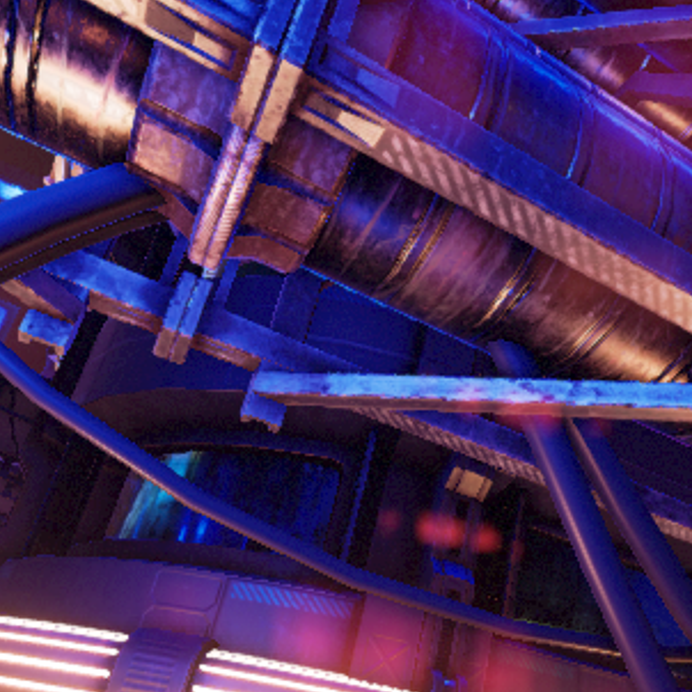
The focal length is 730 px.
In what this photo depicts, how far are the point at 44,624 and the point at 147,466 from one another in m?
3.64

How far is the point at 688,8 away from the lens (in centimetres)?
455

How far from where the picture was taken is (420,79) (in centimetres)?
315

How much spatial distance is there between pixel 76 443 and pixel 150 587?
323 centimetres

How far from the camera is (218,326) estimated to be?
4205mm

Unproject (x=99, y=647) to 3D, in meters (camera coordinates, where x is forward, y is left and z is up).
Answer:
(5.54, 1.81, -2.27)

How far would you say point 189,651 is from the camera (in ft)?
17.5

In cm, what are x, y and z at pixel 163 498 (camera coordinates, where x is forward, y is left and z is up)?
(773, 180, -160)

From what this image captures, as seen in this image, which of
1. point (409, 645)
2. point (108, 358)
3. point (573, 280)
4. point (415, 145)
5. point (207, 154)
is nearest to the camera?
point (415, 145)

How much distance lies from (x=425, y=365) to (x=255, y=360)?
298 centimetres

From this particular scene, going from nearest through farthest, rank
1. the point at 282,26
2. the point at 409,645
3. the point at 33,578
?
the point at 282,26 → the point at 409,645 → the point at 33,578

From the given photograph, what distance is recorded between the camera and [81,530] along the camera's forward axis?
27.8 ft

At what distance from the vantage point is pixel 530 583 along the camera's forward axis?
7.50 metres

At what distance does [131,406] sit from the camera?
7903 mm

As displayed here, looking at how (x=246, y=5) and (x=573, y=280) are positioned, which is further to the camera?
(x=573, y=280)

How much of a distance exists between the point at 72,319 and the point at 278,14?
205 centimetres

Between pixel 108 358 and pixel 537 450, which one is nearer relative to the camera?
pixel 537 450

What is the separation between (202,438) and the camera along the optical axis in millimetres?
7630

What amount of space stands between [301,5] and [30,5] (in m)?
1.03

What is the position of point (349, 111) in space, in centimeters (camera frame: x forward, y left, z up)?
(259, -4, 73)

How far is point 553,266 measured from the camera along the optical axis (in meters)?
3.34

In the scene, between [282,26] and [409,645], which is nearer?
[282,26]

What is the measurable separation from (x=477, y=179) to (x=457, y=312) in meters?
1.02
